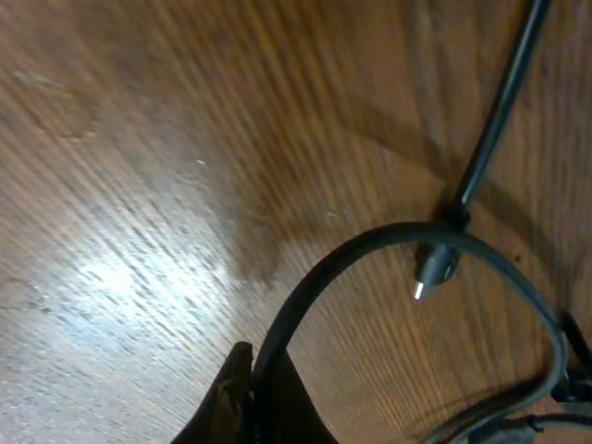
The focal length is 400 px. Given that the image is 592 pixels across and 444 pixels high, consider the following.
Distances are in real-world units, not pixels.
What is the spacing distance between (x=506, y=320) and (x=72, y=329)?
130 mm

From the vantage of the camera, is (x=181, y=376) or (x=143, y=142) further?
(x=181, y=376)

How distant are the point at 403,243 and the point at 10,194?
87 mm

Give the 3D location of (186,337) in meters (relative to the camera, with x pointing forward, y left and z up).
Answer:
(0.110, 0.031, -0.032)

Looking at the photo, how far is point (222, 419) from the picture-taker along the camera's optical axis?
60mm

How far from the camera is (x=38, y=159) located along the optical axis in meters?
0.07

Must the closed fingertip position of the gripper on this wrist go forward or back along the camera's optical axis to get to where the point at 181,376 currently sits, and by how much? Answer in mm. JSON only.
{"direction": "forward", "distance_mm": 28}

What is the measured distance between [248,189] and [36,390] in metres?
0.10

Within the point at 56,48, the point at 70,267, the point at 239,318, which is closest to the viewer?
the point at 56,48

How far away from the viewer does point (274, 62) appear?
0.07 meters

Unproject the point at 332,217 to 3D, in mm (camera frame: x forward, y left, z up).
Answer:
(91, -8, 1)

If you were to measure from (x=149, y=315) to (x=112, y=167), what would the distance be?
0.04 metres

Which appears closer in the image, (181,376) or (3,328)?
(3,328)

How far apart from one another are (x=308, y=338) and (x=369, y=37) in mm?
85

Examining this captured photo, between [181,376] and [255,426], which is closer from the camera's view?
[255,426]

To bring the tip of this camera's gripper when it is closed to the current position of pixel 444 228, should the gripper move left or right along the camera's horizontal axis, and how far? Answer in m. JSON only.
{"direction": "right", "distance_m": 0.042}

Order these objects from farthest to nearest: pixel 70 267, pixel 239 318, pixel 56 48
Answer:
pixel 239 318, pixel 70 267, pixel 56 48

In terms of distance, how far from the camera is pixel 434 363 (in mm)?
143

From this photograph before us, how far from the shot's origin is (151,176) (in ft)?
0.25

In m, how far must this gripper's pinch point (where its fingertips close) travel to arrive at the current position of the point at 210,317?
0.02

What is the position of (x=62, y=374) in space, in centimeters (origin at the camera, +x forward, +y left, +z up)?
(11.1, 6.8, -4.4)

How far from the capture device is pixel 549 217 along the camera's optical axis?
0.10 m

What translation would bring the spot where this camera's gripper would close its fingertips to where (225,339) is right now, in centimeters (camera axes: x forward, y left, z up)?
(1.9, 1.3, 0.0)

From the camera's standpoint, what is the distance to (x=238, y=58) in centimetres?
6.5

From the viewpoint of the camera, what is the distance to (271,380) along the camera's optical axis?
0.07 metres

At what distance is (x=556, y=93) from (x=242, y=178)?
0.211ft

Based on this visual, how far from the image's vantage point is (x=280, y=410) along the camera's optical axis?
0.06m
